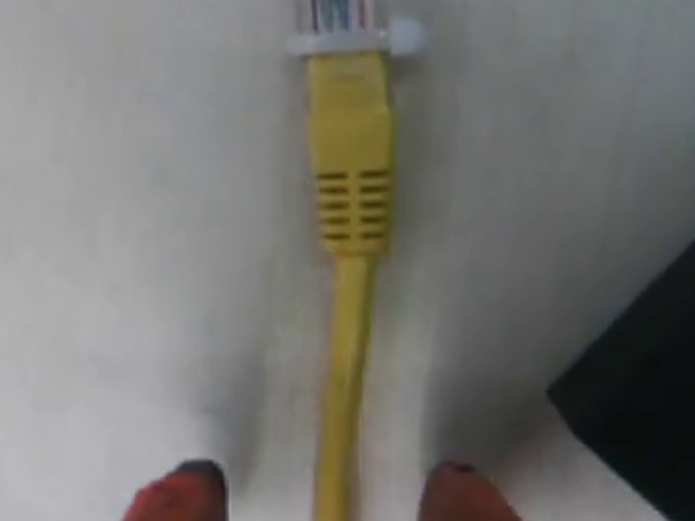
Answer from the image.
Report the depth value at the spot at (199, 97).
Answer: 5.1 inches
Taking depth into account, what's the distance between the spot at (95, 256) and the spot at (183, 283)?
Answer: 0.5 inches
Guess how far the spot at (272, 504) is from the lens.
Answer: 5.1 inches
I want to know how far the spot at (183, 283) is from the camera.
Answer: 5.1 inches
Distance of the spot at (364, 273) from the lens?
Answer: 4.9 inches
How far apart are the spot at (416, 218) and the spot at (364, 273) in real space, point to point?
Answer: 0.4 inches
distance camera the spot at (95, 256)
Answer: 5.2 inches
